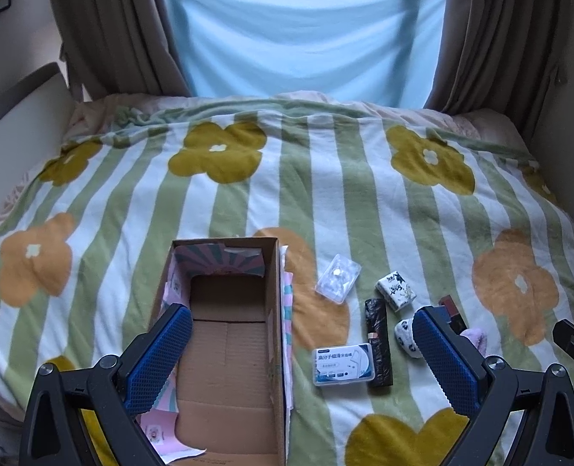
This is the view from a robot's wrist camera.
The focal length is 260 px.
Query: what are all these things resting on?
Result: they're on a bed with a striped, flower-patterned cover.
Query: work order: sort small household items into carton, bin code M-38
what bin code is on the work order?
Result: it's M-38
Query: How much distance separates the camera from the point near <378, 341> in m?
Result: Roughly 0.361 m
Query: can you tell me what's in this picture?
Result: two dark gripper arms reach over a flowery, striped bed cover with an open cardboard box and several small items scattered to its right, and curtains behind.
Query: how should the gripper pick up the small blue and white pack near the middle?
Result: grip it gently by its opposite edges so it doesn't get crushed.
